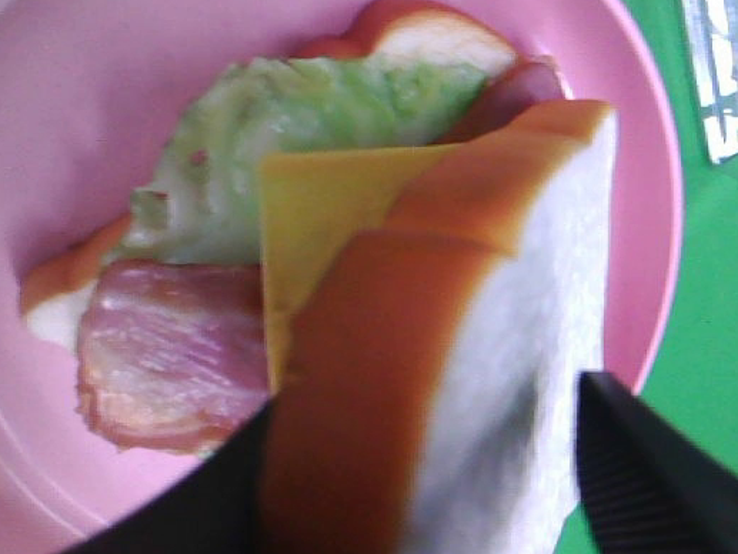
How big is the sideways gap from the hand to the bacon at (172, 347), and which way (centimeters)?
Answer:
From here, 5.8cm to the left.
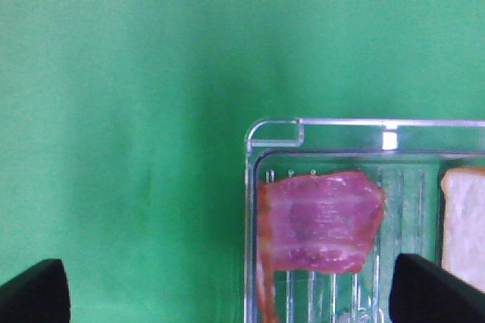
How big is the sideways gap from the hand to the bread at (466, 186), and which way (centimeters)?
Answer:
From here, 11.0cm to the right.
